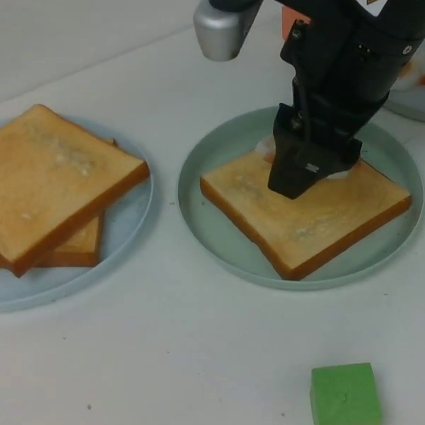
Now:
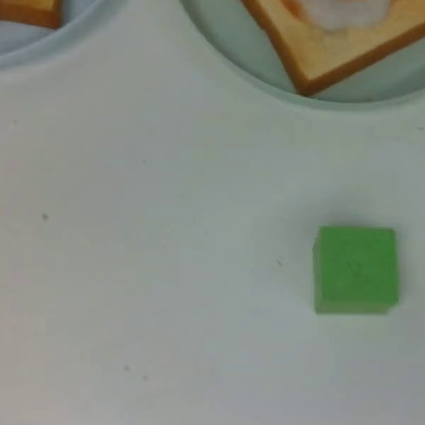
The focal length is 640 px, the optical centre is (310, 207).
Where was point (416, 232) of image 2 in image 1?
[396, 373]
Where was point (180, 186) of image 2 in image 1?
[198, 365]
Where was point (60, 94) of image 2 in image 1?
[100, 312]
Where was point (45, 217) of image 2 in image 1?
[92, 405]
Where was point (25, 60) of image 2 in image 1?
[74, 291]
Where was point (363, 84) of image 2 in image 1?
[334, 268]
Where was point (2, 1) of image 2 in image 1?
[56, 250]
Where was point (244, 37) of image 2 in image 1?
[238, 249]
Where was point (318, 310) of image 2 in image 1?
out of view
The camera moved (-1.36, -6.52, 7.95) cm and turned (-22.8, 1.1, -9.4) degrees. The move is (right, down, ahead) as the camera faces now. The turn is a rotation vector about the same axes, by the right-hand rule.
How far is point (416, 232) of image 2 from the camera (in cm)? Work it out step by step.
Match in image 1: (396, 373)
Lens distortion: small
Corrected for the turn = (396, 373) rotated by (22.8, -1.1, 9.4) degrees = (375, 126)
Shift in y = 126 - 232 = -106 px
Pixels from centre = 126 - 207 = -81 px
Depth = (focal length * move down - pixels from centre * move ahead) / shift = (640 * (-6.52) - (-81) * 7.95) / (-106) = (-4172.8 - (-643.95)) / (-106) = -3528.85 / (-106) = 33.3 cm
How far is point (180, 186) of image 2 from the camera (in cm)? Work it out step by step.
Match in image 1: (198, 365)
Lens distortion: small
Corrected for the turn = (198, 365) rotated by (22.8, -1.1, 9.4) degrees = (183, 86)
Shift in y = 86 - 186 = -100 px
Pixels from centre = 86 - 207 = -121 px
Depth = (focal length * move down - pixels from centre * move ahead) / shift = (640 * (-6.52) - (-121) * 7.95) / (-100) = (-4172.8 - (-961.95)) / (-100) = -3210.85 / (-100) = 32.1 cm
